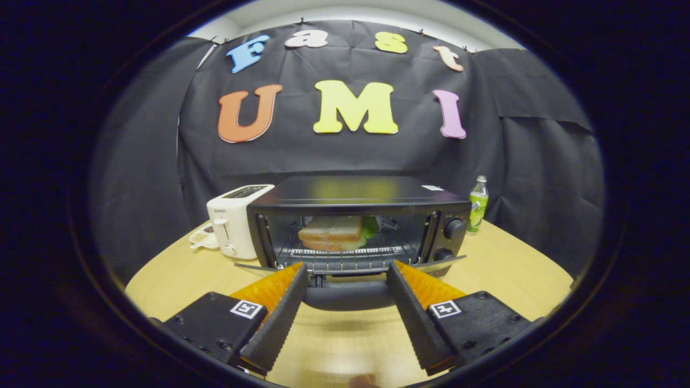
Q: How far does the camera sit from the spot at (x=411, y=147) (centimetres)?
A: ~68.9 centimetres
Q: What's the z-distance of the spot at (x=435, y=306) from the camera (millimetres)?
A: ~63 millimetres
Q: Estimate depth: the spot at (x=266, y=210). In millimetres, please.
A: ~202 millimetres
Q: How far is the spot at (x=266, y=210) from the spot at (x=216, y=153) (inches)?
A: ~26.9 inches
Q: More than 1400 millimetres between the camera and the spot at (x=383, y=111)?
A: no
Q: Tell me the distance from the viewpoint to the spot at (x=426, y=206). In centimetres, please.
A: ~21.4 centimetres
